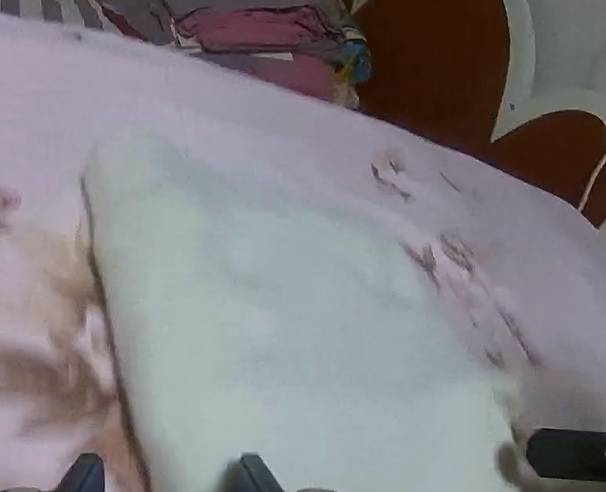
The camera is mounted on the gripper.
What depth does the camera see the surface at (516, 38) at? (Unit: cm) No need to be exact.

The surface at (516, 38) sits about 130 centimeters away.

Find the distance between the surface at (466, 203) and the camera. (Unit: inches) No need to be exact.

Maybe 25 inches.

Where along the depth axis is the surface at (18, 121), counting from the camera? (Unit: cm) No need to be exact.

Roughly 29 centimeters.

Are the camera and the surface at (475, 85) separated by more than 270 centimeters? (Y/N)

N

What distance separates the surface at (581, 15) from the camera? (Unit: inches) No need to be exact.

Somewhere near 48 inches.

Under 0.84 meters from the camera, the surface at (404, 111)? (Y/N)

N

